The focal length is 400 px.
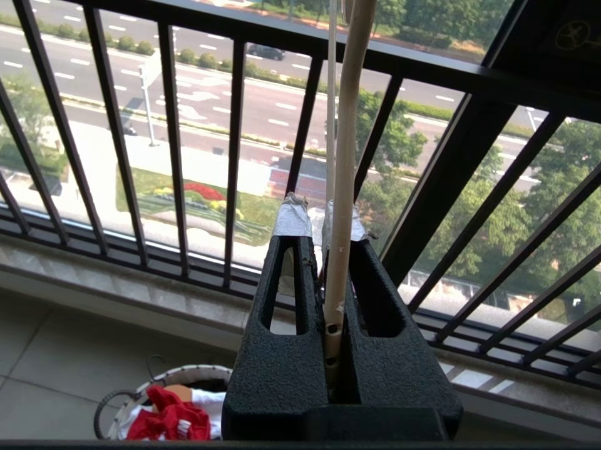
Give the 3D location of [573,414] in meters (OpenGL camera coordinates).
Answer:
(0.750, -0.523, -1.140)

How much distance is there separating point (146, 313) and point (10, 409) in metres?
0.498

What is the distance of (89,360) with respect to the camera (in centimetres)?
127.7

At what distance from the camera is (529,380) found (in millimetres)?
1173

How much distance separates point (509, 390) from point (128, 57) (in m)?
1.249

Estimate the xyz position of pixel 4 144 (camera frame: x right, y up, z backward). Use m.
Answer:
(-0.717, 0.196, -0.943)

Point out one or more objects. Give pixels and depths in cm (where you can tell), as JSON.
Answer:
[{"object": "garment", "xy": [170, 415], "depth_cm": 84.7}, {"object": "hanger", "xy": [346, 155]}, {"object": "laundry basket", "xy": [192, 375], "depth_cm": 102.0}]

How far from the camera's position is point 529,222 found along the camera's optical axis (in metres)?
0.827

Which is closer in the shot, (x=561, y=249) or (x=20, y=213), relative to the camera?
(x=561, y=249)

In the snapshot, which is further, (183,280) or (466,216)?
(183,280)

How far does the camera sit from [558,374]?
45.30 inches

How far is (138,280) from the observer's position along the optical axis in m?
1.183

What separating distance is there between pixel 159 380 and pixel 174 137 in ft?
1.954

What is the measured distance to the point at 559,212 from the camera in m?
0.774

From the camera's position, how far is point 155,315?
119.7 cm

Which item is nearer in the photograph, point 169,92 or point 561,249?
point 169,92

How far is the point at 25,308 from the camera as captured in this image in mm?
1339

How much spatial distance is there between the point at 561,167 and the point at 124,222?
3.330 ft
